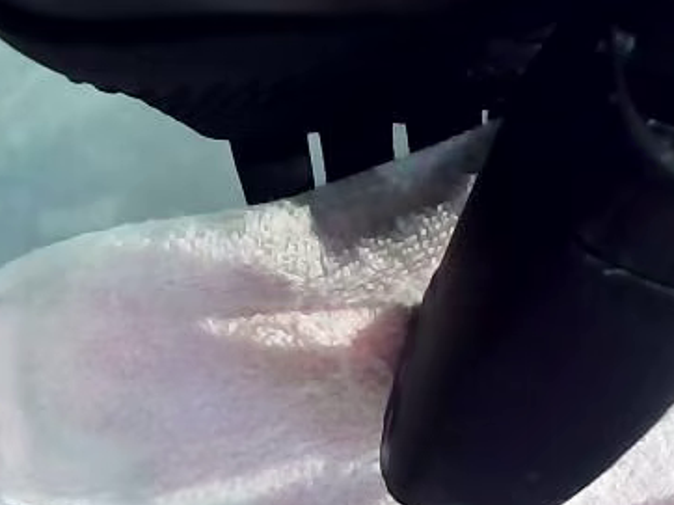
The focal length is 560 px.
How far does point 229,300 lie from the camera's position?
0.417 feet

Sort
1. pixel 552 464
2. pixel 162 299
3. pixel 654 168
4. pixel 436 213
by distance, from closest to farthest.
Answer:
pixel 654 168
pixel 552 464
pixel 436 213
pixel 162 299

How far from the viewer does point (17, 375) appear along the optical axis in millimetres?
200

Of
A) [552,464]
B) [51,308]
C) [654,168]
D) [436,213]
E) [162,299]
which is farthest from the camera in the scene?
[51,308]

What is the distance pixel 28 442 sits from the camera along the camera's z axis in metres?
0.208

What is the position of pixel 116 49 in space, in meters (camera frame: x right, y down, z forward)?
(-0.023, -0.022, 0.068)

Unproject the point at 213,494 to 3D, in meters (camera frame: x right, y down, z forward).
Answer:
(-0.035, 0.070, 0.167)

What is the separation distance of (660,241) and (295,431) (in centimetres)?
10.3

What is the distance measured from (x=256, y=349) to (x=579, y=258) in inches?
3.46

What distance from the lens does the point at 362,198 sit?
10.4cm

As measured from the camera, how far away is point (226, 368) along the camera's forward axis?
139 mm

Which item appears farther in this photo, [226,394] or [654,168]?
[226,394]

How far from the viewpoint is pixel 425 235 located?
104 millimetres

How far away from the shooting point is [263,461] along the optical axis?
0.148 metres

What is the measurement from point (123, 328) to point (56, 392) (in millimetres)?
53

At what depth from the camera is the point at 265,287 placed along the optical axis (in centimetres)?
12.1

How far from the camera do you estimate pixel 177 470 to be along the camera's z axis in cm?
17.3

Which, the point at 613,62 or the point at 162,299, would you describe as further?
the point at 162,299

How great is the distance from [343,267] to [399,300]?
13 mm

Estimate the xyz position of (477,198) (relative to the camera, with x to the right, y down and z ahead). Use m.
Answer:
(0.017, -0.007, 0.068)

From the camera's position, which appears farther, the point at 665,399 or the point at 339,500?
the point at 339,500

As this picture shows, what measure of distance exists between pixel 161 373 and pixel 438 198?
0.093 m

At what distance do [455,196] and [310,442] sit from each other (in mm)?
72
